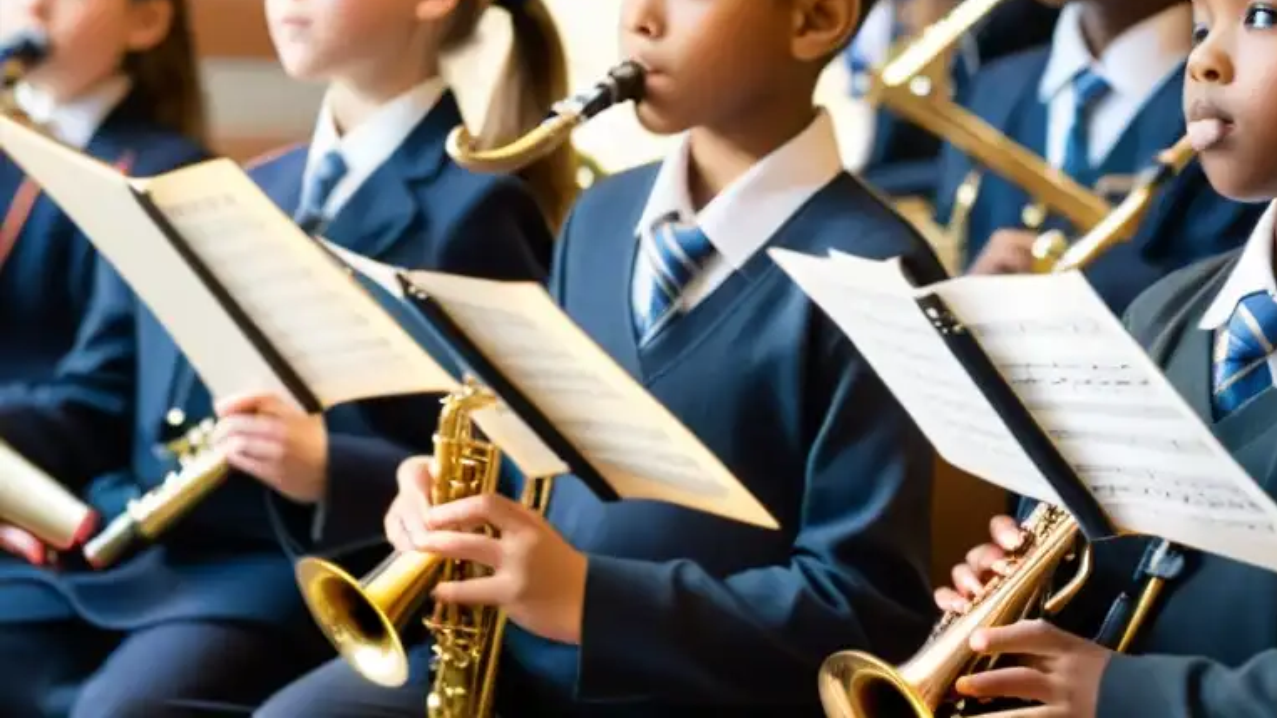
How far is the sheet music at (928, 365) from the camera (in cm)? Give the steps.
Edge pixels: (832, 249), (1048, 502)
True size ≈ 16.4 cm
Apparent size = √((1048 - 832)² + (502 - 249)²) = 333 px
Focal length ≈ 4750 px
Distance from the camera = focal length × true size / apparent size = 4750 × 16.4 / 333 = 233.9 cm
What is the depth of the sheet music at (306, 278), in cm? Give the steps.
Edge pixels: (168, 174), (386, 397)
True size ≈ 16.8 cm
Apparent size = √((386 - 168)² + (397 - 174)²) = 312 px
Distance from the camera = focal length × true size / apparent size = 4750 × 16.8 / 312 = 255.8 cm
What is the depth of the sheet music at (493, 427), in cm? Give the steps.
Edge pixels: (363, 256), (551, 475)
True size ≈ 15.2 cm
Apparent size = √((551 - 363)² + (475 - 256)²) = 289 px
Distance from the camera = focal length × true size / apparent size = 4750 × 15.2 / 289 = 249.8 cm
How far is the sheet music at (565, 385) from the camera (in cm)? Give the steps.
Edge pixels: (398, 278), (776, 527)
True size ≈ 23.0 cm
Apparent size = √((776 - 398)² + (527 - 278)²) = 453 px
Distance from the camera = focal length × true size / apparent size = 4750 × 23.0 / 453 = 241.2 cm
